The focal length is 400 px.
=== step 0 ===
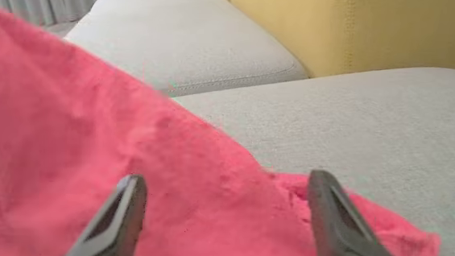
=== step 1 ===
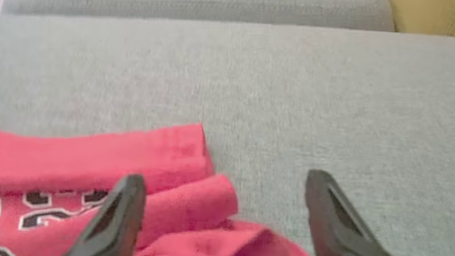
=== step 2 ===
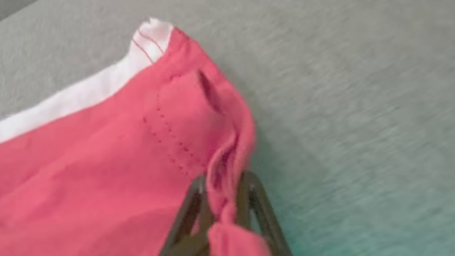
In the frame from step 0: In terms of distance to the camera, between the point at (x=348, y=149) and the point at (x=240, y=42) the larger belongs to the point at (x=240, y=42).
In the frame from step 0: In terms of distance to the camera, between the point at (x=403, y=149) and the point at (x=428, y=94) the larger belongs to the point at (x=428, y=94).
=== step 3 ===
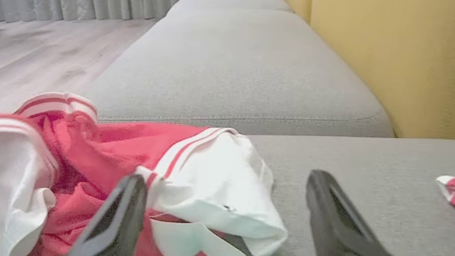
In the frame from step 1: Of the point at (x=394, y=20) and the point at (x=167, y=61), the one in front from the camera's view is the point at (x=167, y=61).
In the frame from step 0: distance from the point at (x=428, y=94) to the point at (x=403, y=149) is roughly 14.1 cm
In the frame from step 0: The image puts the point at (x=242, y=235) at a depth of 20.5 cm.
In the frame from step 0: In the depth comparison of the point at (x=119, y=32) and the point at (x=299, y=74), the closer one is the point at (x=299, y=74).
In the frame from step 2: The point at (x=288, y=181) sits 11.8 cm from the camera.
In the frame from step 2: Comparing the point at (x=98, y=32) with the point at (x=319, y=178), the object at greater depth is the point at (x=98, y=32).
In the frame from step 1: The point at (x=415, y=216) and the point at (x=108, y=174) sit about 14.3 cm from each other.
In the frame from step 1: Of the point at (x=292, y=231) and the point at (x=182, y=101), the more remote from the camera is the point at (x=182, y=101).
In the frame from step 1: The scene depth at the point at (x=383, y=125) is 24.2 cm.
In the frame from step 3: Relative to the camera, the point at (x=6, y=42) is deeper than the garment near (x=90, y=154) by 259.8 cm.
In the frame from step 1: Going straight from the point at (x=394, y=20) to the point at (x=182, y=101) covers 44.7 cm.
